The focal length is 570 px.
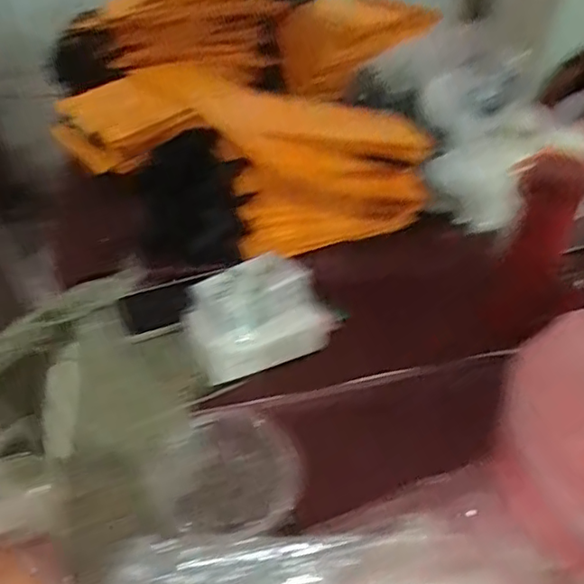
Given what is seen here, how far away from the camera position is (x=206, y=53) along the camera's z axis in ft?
3.980

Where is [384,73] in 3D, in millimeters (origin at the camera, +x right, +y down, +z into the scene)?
(166, -394, 1027)

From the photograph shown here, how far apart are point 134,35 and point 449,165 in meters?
0.688

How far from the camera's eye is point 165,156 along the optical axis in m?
0.950

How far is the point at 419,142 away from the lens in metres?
0.779

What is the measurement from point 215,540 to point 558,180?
1.551 feet

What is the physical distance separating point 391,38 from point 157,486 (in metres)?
0.966

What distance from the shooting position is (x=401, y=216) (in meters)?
0.840

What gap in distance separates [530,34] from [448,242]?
1.158 meters

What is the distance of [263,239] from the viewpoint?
2.519ft

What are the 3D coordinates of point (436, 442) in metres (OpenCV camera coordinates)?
(0.135, 0.141, 0.536)

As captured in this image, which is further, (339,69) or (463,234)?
(339,69)

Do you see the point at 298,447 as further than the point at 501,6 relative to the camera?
No

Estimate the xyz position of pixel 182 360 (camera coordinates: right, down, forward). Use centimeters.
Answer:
(-11.5, 7.2, 60.4)

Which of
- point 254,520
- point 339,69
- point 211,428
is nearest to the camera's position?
point 254,520

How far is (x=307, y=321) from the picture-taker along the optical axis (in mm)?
631

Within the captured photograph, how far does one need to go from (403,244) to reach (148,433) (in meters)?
0.473

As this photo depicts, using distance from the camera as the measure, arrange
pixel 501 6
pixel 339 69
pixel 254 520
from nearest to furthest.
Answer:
pixel 254 520
pixel 339 69
pixel 501 6

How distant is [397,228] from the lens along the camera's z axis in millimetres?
851

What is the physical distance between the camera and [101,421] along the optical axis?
1.934 feet

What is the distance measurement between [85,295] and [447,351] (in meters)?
0.474

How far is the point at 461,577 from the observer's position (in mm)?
420
